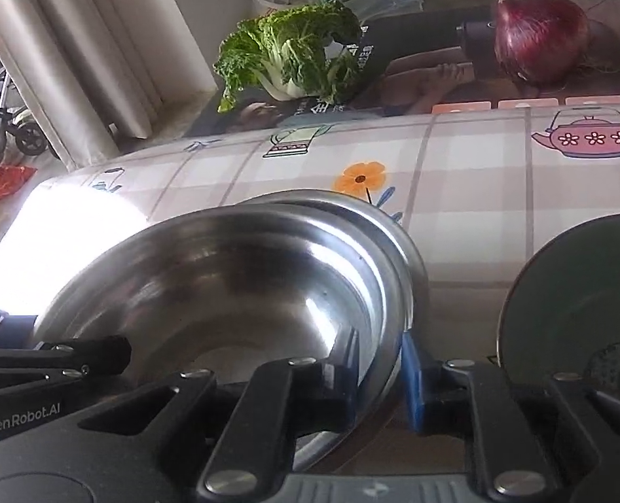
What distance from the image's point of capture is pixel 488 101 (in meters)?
0.43

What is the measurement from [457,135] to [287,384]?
28.5 centimetres

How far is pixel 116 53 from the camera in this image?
150.7 cm

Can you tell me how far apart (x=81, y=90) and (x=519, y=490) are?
1.69m

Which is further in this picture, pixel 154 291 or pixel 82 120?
pixel 82 120

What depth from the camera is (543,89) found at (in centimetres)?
39.9

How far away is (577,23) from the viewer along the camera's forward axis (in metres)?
0.35

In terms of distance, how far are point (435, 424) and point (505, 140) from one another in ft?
0.88

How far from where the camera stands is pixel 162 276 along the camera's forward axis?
0.725 ft

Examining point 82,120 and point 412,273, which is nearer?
point 412,273

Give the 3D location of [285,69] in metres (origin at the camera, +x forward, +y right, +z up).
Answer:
(0.487, -0.029, 0.190)

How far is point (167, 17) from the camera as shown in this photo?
149.4 centimetres

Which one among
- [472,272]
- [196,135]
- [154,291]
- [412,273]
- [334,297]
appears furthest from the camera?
[196,135]

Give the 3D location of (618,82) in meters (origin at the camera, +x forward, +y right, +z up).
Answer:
(0.374, 0.288, 0.159)

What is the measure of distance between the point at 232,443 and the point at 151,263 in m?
0.17

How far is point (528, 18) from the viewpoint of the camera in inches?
14.38

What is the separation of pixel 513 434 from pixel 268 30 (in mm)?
500

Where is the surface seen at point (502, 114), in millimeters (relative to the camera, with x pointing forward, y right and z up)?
(337, 143, 103)

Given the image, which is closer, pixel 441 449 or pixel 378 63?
pixel 441 449

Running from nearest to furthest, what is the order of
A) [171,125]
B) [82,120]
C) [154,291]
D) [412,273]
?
[412,273], [154,291], [82,120], [171,125]

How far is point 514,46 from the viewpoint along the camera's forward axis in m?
0.38

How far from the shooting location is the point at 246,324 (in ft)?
0.69

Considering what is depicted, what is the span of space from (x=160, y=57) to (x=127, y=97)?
0.21 metres
